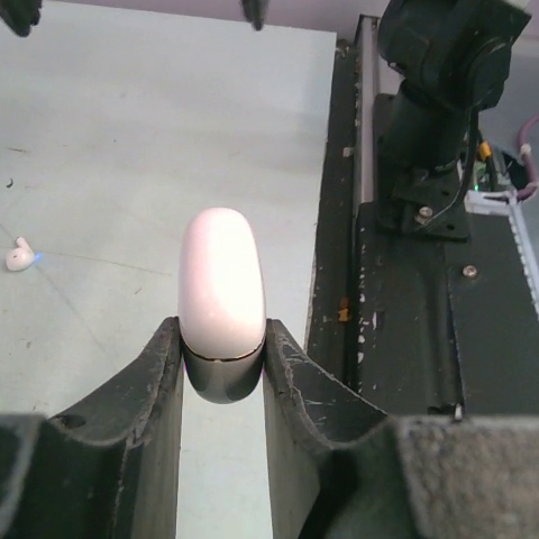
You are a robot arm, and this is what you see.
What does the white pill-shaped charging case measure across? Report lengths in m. 0.021
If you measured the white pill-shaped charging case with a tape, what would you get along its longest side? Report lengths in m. 0.053
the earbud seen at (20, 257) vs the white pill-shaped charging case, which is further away earbud
